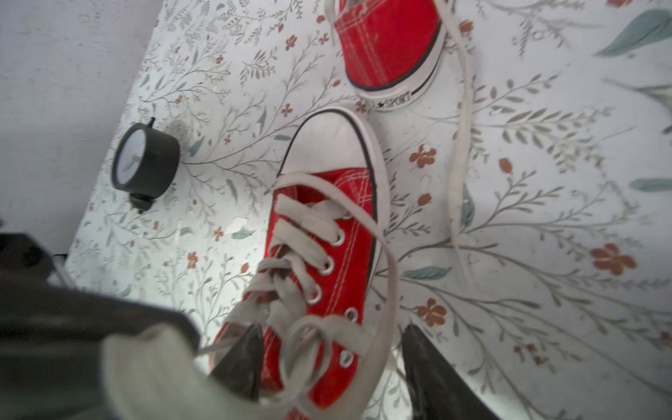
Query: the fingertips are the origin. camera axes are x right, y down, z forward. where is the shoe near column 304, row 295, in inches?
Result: (-0.6, -0.2, 1.2)
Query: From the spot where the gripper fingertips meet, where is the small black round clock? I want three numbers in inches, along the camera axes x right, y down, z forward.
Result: (-8.9, -3.9, 7.4)
